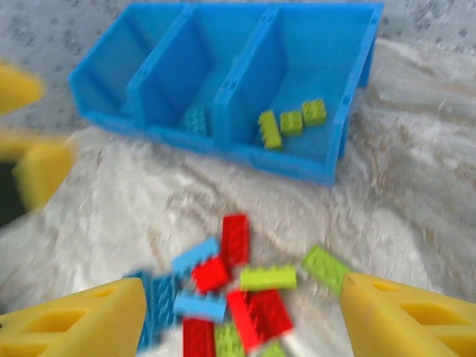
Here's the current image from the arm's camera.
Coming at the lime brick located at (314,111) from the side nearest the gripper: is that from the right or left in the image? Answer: left
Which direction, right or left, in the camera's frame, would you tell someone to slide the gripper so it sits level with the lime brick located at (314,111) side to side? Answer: right
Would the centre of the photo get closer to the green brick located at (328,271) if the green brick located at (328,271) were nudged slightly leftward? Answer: yes
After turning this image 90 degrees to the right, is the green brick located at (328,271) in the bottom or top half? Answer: bottom
